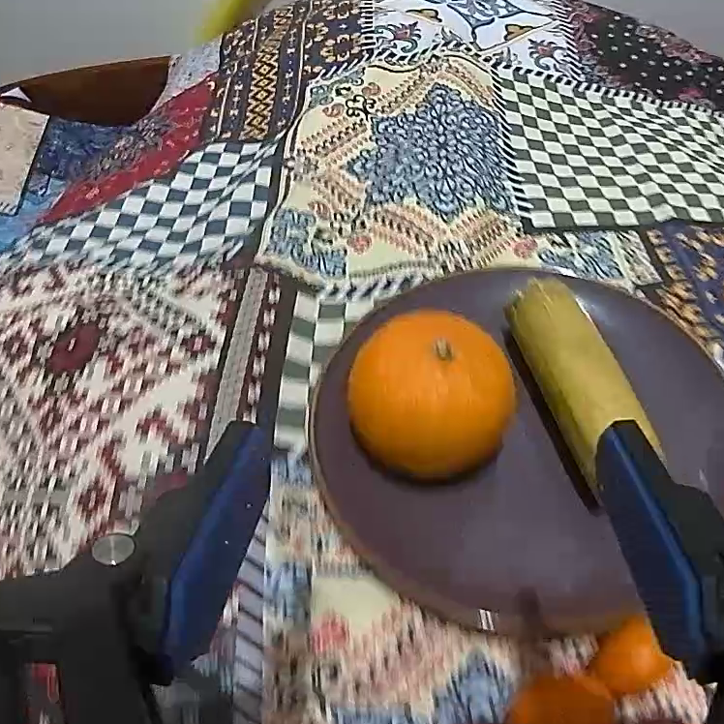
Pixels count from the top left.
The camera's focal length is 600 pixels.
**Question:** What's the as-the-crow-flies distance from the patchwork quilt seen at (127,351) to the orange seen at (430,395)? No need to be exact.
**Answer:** 0.15 m.

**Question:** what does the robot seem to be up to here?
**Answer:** moving produce on or off a plate

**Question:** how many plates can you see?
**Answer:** just one

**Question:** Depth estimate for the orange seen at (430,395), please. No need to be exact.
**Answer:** 0.21 m.

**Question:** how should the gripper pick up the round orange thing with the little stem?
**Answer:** open the jaws wide and close them gently around its sides so it doesn't roll away.

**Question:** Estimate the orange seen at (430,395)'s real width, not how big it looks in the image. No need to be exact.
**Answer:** 0.06 m.

